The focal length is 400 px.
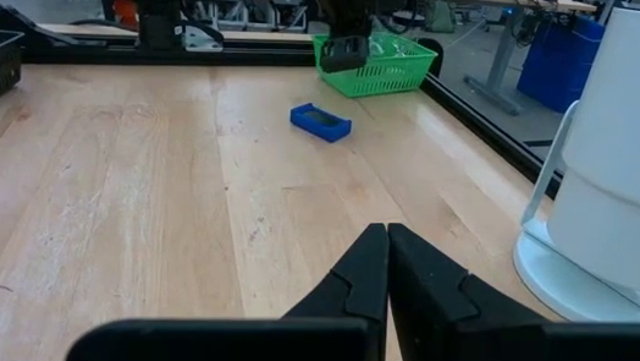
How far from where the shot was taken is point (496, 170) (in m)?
0.412

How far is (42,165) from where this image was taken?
13.72 inches

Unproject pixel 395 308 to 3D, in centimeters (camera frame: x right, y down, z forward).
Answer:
(1.7, 2.9, 9.1)

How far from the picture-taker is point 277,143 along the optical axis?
1.359 ft

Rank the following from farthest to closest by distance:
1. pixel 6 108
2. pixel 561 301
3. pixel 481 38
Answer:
1. pixel 481 38
2. pixel 6 108
3. pixel 561 301

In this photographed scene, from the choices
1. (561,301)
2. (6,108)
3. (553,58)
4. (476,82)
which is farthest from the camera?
(476,82)

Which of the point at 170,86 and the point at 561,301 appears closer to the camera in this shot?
the point at 561,301

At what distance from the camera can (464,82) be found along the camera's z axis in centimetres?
302.2

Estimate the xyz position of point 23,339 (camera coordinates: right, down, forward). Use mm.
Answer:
(-155, 83, 221)

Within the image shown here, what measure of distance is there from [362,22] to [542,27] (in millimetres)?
2783

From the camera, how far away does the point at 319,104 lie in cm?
50.7

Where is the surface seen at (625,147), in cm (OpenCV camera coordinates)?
(16.0, -1.7, 19.8)

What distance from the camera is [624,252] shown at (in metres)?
0.216

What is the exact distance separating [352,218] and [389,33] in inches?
13.74

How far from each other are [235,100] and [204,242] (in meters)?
0.249

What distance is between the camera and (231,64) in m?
0.590

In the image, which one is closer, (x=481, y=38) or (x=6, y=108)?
(x=6, y=108)

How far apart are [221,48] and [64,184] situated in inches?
12.96

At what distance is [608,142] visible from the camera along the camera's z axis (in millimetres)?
206

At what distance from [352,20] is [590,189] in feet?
1.123

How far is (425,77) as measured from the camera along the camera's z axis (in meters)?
0.577

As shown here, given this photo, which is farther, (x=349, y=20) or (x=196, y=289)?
(x=349, y=20)

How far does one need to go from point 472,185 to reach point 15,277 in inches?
14.17
